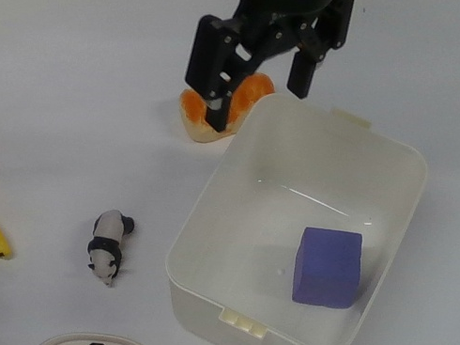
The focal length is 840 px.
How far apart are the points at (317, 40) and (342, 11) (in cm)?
3.1
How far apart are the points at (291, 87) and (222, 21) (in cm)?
13.8
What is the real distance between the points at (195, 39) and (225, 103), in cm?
6.3
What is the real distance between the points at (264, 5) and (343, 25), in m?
0.111
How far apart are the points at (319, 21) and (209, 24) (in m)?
0.133
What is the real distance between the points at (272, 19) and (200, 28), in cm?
5.7
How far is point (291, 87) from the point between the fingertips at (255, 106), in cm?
4.2
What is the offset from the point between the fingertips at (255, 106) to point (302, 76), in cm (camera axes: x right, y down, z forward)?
4.0, -2.6, -0.1
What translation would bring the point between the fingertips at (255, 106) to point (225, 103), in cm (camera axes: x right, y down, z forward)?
-2.9, 0.7, -4.7
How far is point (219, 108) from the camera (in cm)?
67.9
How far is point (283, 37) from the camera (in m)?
0.641
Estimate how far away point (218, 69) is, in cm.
63.4
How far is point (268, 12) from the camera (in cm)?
62.4
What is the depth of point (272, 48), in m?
0.644
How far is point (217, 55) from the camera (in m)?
0.622
